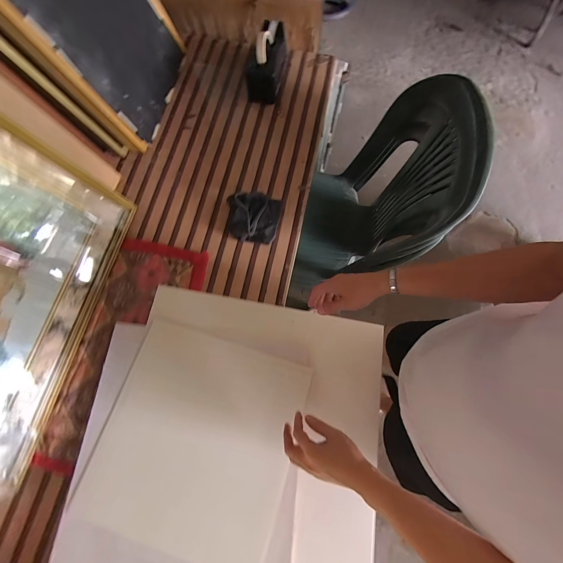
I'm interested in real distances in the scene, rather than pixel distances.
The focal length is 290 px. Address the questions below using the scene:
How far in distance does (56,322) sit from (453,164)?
2.921 feet

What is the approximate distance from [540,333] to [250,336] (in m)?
0.477

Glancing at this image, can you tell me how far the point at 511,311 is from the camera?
42.6cm

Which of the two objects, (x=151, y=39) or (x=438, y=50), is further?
(x=438, y=50)

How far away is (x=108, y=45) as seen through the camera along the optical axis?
0.656 m

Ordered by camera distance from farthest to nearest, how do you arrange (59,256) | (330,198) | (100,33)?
(330,198) > (100,33) > (59,256)

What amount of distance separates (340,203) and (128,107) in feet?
2.274

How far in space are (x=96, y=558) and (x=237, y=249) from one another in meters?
0.625

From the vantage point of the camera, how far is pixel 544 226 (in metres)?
1.524

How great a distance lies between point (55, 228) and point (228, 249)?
0.348m

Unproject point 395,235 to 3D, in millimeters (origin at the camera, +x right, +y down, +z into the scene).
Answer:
(328, -131, 826)

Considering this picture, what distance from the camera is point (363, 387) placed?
585mm

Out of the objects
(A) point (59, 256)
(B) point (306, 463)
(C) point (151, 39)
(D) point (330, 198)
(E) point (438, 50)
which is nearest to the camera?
(B) point (306, 463)

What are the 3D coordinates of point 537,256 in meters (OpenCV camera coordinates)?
(0.343, -0.033, 0.385)

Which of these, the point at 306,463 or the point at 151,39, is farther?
the point at 151,39

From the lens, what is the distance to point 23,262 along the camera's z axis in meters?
0.521

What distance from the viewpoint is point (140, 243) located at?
2.235 feet

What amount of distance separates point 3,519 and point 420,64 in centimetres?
273.3

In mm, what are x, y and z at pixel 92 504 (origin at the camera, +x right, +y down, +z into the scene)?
(-343, 405, 520)

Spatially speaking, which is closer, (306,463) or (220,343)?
(306,463)

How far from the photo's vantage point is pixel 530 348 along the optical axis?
0.286 m

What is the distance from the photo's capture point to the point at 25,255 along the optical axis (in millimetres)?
537

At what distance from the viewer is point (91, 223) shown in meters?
0.620
